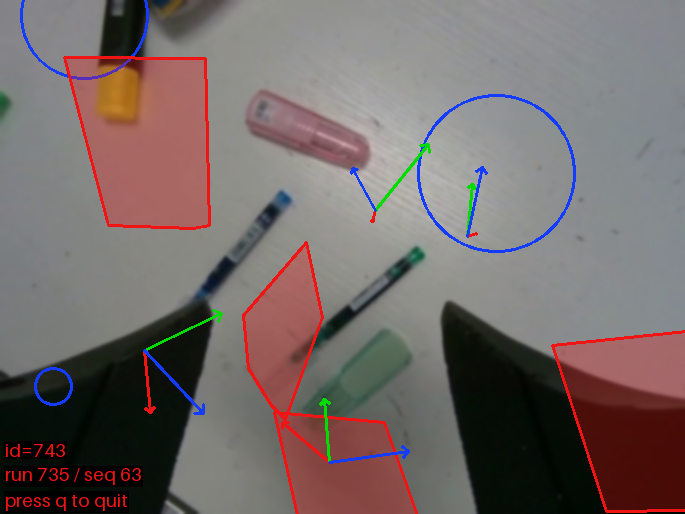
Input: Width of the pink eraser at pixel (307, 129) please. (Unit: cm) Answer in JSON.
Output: {"value_cm": 2.6}
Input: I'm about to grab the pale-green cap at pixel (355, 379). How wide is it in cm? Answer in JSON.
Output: {"value_cm": 2.5}
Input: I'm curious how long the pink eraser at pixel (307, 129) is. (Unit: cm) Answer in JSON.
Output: {"value_cm": 8.8}
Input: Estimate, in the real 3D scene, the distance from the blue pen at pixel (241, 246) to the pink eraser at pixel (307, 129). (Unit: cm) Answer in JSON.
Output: {"value_cm": 8.9}
